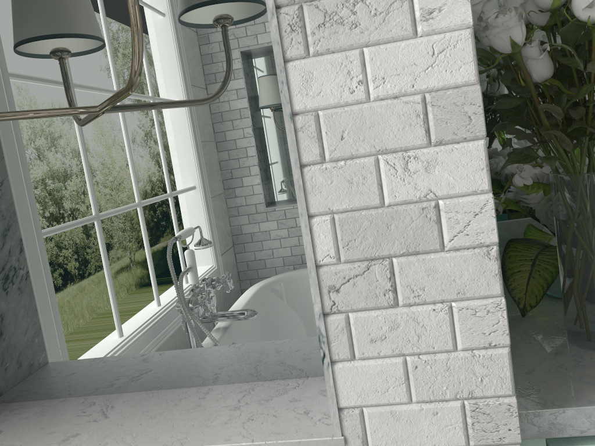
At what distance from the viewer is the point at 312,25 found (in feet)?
2.10

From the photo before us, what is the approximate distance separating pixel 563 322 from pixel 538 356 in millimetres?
169

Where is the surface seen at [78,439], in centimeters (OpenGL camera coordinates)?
(-34, -37, -80)

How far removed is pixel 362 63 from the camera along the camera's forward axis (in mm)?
637

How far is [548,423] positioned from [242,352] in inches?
19.2

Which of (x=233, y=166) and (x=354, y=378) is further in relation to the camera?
(x=233, y=166)

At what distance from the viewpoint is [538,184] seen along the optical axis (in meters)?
1.06

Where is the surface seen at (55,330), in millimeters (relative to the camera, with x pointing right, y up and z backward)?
(-447, -239, -951)

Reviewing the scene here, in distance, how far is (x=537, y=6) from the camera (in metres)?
0.78

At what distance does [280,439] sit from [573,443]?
424mm

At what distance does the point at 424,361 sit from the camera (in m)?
0.67

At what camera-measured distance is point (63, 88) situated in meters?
0.89

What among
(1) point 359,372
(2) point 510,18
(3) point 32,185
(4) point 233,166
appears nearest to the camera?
(1) point 359,372

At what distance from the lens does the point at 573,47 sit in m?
0.85

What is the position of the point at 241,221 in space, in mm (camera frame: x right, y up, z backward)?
(-95, -34, -874)

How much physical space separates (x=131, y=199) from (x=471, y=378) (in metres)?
0.61

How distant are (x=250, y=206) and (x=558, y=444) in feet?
1.92

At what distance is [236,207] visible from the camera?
0.87 metres

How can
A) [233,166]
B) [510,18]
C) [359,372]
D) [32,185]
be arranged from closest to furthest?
1. [359,372]
2. [510,18]
3. [233,166]
4. [32,185]

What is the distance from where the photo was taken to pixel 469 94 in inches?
24.5

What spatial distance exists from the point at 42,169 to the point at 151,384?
0.43 metres

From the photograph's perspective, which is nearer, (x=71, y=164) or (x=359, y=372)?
(x=359, y=372)
